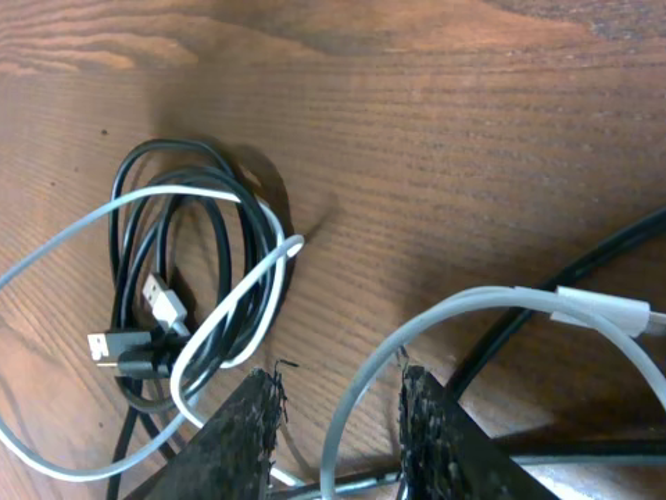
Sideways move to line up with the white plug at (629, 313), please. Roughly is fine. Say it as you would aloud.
right by six centimetres
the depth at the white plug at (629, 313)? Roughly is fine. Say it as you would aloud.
nine centimetres
